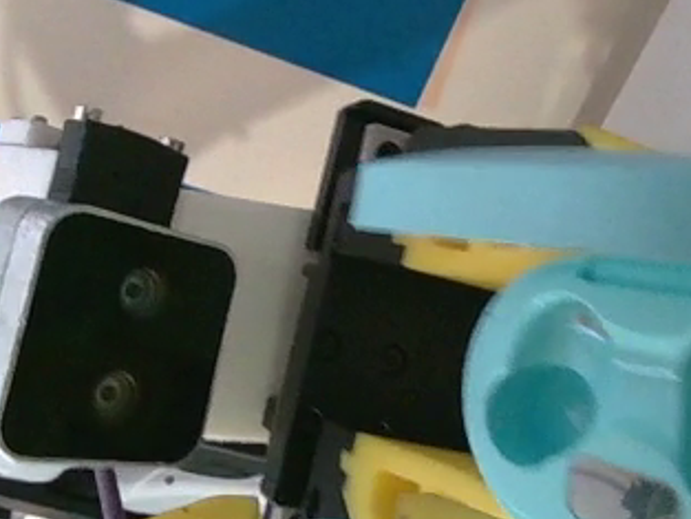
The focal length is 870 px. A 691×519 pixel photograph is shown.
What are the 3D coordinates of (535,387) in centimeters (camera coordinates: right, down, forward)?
(2.6, 1.8, 12.3)

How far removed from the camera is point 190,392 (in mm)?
154

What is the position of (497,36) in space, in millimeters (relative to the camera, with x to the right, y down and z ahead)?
(122, -180, 695)

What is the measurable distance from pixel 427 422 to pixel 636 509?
0.236 feet

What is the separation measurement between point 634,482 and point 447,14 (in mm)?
615

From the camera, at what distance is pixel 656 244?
0.07m

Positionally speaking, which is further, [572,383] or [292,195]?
[292,195]

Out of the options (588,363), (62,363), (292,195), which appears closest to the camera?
(588,363)

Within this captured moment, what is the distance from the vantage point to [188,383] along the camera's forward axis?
0.15 m

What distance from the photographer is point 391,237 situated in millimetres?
156

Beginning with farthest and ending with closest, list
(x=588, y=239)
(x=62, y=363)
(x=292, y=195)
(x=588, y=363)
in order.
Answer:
1. (x=292, y=195)
2. (x=62, y=363)
3. (x=588, y=363)
4. (x=588, y=239)

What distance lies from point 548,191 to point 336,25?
0.62 meters

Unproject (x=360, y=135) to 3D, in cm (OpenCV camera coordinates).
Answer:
(0.3, -2.7, 18.7)

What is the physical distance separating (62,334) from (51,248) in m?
0.01

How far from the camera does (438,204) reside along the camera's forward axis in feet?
0.29

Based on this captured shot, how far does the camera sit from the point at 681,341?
103 mm

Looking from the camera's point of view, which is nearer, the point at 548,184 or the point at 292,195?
the point at 548,184

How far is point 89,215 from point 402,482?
0.07m

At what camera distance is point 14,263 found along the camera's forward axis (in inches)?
5.32

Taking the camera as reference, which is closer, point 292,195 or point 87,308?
point 87,308

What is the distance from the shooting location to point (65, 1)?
2.049ft

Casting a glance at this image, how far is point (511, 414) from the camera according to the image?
12.4cm

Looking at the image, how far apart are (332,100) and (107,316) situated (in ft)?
1.88
